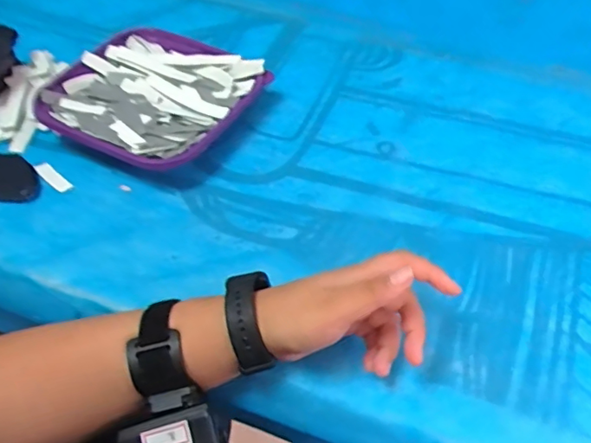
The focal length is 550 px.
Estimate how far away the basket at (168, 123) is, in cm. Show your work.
Endpoints: (34, 110), (272, 75)
True span ≈ 23.8 cm
Apparent span = sqrt((272 - 34)^2 + (110 - 75)^2) = 241 px
Depth = focal length * true span / apparent span = 550 * 23.8 / 241 = 54.3 cm
